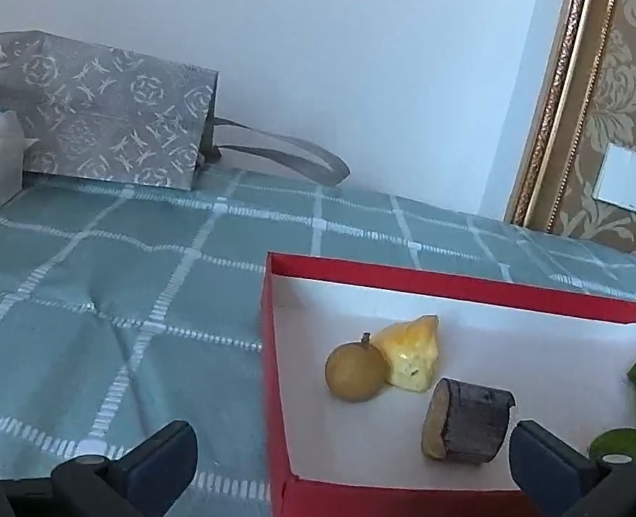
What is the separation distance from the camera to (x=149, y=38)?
2.393 ft

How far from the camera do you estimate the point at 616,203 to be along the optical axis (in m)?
0.746

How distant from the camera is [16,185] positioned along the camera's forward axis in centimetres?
42.8

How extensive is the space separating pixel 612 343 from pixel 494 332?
0.113m

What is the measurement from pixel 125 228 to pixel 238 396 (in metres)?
0.214

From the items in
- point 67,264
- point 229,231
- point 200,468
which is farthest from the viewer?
point 229,231

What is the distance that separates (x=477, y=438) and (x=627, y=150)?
2.259ft

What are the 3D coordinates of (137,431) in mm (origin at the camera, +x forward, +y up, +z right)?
(210, -71, -77)

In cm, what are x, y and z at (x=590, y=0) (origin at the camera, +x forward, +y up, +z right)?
(62.8, 37.3, 37.4)

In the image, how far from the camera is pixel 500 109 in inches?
30.91

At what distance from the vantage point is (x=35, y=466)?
0.178 meters

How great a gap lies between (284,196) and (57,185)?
0.232m

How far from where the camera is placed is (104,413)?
8.49 inches

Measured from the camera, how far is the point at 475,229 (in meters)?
0.616

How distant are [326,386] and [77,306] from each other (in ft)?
0.490

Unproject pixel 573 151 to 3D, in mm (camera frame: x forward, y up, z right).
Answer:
(712, 162, 368)

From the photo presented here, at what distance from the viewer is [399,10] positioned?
72.9 centimetres

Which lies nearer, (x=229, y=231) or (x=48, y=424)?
(x=48, y=424)

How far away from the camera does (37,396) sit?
0.215 m

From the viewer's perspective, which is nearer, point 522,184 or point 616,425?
point 616,425

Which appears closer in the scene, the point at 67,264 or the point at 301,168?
the point at 67,264

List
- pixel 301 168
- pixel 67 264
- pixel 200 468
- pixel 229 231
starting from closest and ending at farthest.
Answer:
pixel 200 468 < pixel 67 264 < pixel 229 231 < pixel 301 168

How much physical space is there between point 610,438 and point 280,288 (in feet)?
0.688
